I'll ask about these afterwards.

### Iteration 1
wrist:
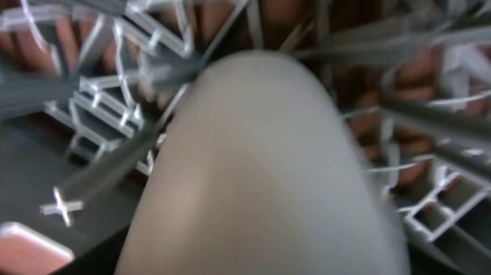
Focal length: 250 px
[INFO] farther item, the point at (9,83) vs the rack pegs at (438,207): rack pegs at (438,207)
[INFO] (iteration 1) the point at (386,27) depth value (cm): 14
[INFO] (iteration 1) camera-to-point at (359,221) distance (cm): 7

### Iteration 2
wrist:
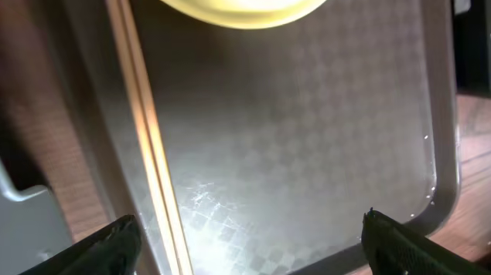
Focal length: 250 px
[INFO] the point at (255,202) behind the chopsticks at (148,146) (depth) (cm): 3
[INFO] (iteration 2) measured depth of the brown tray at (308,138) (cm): 21
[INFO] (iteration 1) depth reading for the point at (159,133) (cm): 15
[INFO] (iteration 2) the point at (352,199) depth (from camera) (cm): 23
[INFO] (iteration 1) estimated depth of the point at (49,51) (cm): 14
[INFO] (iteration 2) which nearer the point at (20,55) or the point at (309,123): point at (20,55)
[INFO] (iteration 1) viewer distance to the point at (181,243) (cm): 6
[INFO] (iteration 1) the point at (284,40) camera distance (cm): 15
